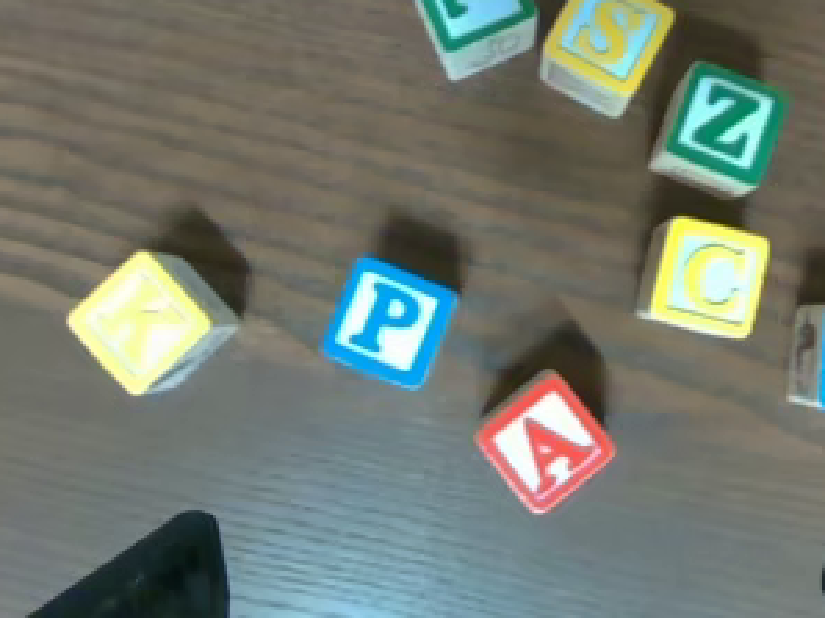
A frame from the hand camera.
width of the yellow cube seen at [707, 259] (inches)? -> 1.3 inches
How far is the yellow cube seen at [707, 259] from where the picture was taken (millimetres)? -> 259 millimetres
